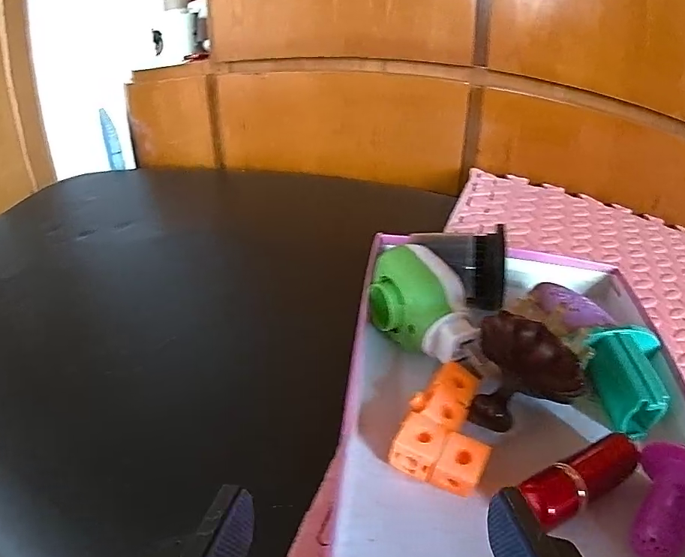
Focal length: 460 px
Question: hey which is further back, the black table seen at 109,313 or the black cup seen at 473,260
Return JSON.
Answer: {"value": "black table"}

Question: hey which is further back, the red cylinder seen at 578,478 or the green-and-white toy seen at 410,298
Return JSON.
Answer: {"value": "green-and-white toy"}

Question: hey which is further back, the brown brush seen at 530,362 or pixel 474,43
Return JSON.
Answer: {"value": "pixel 474,43"}

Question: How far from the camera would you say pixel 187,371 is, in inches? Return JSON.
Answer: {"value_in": 11.6}

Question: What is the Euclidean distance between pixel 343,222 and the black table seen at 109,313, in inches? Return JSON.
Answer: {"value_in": 9.8}

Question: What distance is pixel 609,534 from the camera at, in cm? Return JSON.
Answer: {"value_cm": 15.7}

